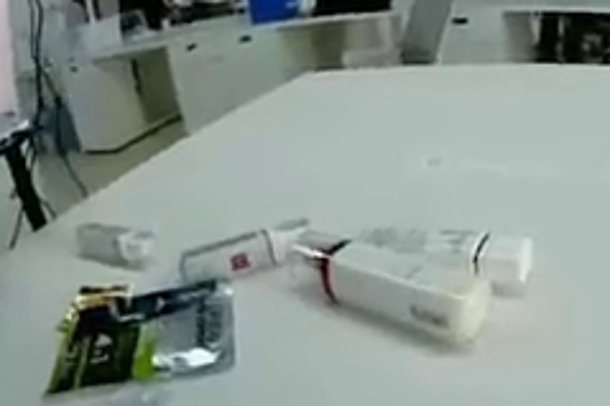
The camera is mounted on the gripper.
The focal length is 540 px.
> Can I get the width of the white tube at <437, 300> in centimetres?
4.8
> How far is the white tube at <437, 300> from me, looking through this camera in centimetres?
35.3
